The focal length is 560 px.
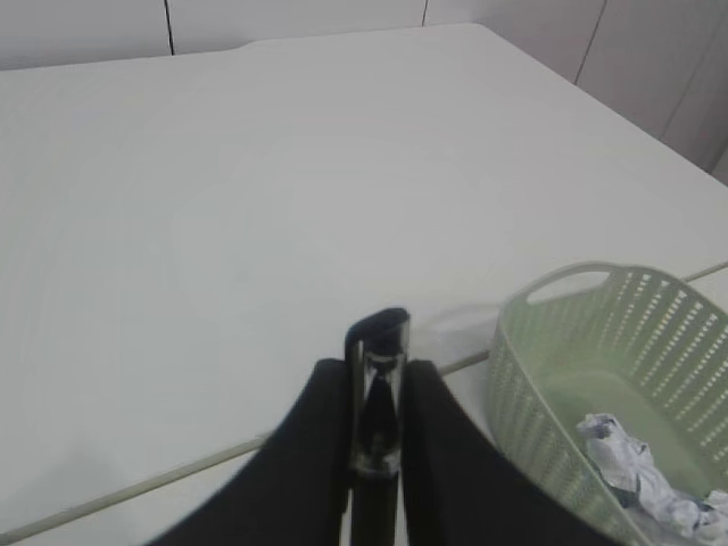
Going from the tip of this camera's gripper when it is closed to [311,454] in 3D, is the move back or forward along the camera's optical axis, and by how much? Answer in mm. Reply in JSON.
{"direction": "back", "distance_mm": 38}

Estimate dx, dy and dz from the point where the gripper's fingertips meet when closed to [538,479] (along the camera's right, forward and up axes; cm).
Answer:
(9.3, 18.6, -9.1)

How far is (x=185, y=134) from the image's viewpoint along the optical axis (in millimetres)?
602

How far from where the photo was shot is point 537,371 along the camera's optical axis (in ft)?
1.307

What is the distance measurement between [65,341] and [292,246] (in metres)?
0.187

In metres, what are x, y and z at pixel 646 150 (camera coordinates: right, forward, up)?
(0.338, 0.677, 0.124)

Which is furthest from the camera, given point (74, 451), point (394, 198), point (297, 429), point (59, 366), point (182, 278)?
point (394, 198)

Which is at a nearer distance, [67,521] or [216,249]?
[67,521]

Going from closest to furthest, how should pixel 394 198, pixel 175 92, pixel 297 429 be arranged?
pixel 297 429 → pixel 394 198 → pixel 175 92

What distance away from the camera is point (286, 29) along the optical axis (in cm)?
79.9

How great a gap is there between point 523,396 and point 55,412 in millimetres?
285

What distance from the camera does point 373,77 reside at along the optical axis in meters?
0.748

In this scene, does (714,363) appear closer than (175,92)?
Yes

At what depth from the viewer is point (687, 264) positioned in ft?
1.729

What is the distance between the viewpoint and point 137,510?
1.034ft

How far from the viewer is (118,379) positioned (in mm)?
375

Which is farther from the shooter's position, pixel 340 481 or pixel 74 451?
pixel 74 451

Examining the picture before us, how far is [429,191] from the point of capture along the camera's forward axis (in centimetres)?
57.0

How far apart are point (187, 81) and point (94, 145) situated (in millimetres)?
165

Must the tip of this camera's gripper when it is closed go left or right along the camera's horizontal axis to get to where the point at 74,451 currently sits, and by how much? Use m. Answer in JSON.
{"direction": "left", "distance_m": 0.175}

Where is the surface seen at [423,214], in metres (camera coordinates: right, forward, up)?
(0.058, 0.541, 0.038)

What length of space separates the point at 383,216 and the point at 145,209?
0.217 m

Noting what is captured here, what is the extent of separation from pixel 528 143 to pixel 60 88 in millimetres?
543

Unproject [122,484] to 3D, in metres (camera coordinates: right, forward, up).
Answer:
(-0.140, 0.326, -0.133)

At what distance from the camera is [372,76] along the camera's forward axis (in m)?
0.751

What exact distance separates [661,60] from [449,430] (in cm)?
132.9

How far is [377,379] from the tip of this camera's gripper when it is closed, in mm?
18
